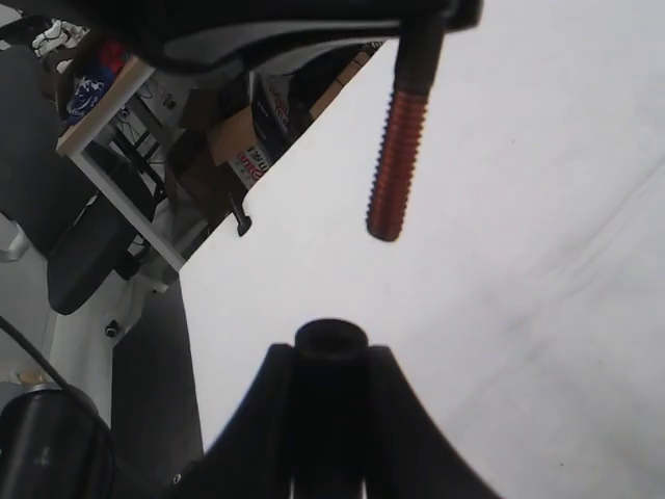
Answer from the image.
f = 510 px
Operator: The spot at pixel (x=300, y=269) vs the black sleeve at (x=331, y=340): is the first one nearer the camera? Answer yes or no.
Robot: No
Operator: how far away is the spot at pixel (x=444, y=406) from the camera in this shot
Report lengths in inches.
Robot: Roughly 12.5 inches
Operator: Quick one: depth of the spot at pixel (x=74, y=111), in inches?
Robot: Roughly 45.7 inches
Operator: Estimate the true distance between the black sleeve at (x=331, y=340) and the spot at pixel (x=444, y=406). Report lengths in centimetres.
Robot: Roughly 23.5 centimetres
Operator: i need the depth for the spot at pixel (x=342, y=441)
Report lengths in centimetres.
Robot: Roughly 10.5 centimetres
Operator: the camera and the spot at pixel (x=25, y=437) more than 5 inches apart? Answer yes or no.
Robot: Yes
